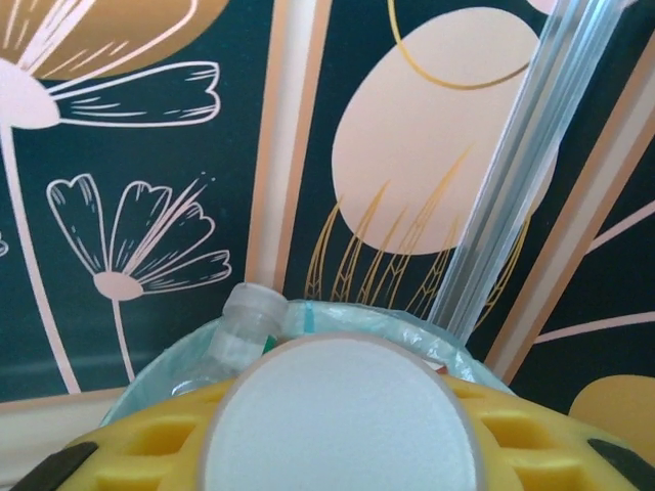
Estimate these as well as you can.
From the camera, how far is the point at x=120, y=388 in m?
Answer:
0.432
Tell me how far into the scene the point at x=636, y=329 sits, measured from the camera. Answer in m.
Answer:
0.344
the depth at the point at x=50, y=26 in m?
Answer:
0.256
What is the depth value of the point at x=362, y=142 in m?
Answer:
0.374
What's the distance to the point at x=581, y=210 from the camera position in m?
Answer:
0.384
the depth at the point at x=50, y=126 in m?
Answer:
0.285
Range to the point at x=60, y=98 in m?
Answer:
0.278
